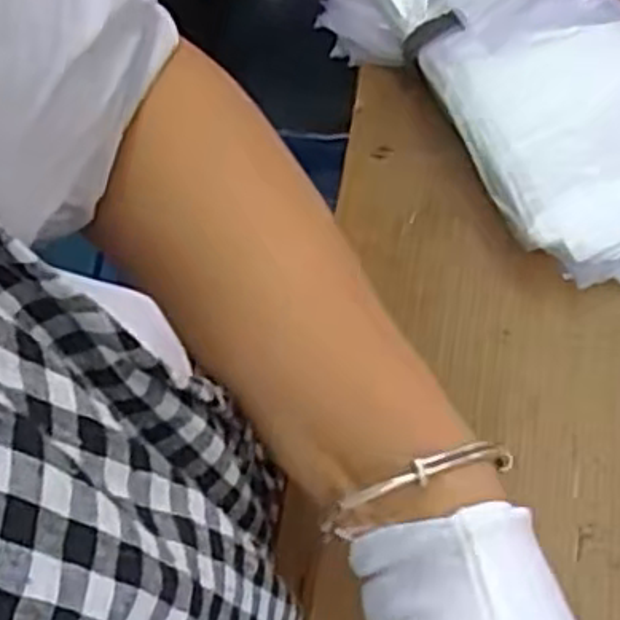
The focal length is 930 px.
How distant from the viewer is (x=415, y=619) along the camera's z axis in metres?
0.258

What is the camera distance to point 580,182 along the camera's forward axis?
396 mm

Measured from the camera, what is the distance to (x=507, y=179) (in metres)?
0.408

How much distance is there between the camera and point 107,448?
22.1 cm

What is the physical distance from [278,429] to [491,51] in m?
0.224

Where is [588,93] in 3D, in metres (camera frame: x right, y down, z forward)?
(0.127, -0.099, 0.408)

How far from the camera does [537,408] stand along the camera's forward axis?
1.272 ft

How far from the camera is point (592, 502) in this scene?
0.366 meters

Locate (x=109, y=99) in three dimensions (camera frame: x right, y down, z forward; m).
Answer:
(-0.061, -0.065, 0.293)

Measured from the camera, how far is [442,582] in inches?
10.22

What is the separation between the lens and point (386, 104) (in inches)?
18.38

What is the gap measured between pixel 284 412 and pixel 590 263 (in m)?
0.165

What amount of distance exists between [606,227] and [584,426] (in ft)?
0.279

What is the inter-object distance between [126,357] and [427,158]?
0.240 metres

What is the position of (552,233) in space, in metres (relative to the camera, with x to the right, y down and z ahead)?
(0.105, -0.033, 0.392)

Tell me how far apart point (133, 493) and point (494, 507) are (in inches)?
4.08

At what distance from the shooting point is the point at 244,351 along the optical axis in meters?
0.314
